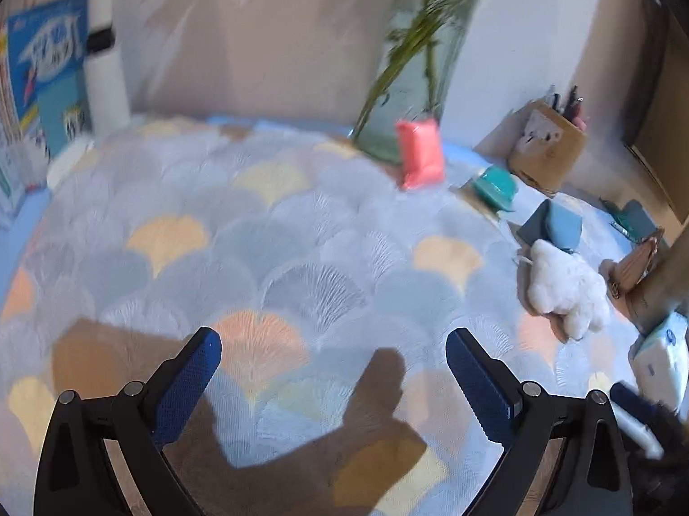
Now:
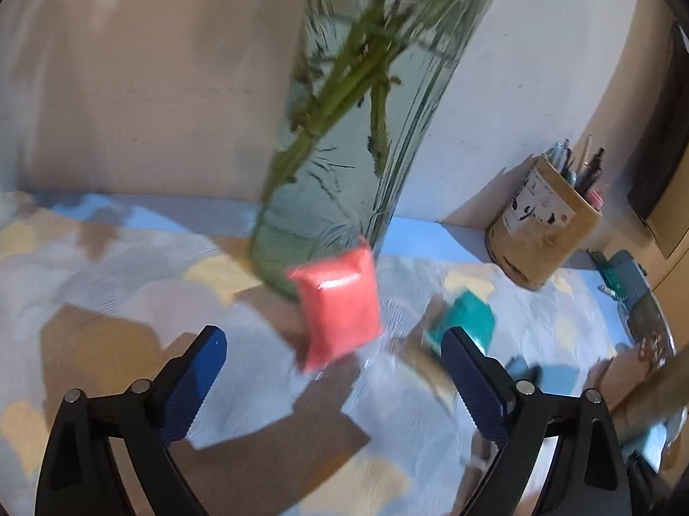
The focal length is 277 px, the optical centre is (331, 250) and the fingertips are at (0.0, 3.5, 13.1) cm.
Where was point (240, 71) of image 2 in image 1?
[344, 37]
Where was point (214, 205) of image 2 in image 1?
[319, 122]
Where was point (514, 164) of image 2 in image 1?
[519, 107]
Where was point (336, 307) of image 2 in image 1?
[422, 145]
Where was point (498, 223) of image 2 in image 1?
[514, 150]
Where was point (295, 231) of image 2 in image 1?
[384, 134]
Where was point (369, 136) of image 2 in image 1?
[426, 69]
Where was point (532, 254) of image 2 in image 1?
[540, 165]
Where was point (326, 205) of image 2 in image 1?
[402, 114]
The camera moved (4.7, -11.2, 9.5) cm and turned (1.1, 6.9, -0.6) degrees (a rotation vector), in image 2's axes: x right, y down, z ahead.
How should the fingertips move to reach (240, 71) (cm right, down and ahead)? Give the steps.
In image 1: (344, 37)
Lens distortion: too large to triangulate
Estimated depth ≈ 14.9 cm
Right of the camera ≈ -6.1 cm
Down from the camera ≈ -11.9 cm
From the fingertips = (right, down, depth) - fingertips = (-6.1, -11.9, 14.9) - (0.0, 3.5, 13.1) = (-6.1, -15.4, 1.8) cm
Is that point where the fingertips would close? no
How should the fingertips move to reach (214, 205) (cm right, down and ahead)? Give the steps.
In image 1: (319, 122)
Lens distortion: too large to triangulate
Estimated depth ≈ 21.5 cm
Right of the camera ≈ -9.8 cm
Down from the camera ≈ -3.7 cm
From the fingertips = (right, down, depth) - fingertips = (-9.8, -3.7, 21.5) - (0.0, 3.5, 13.1) = (-9.8, -7.2, 8.4) cm
Is that point where the fingertips would close? no
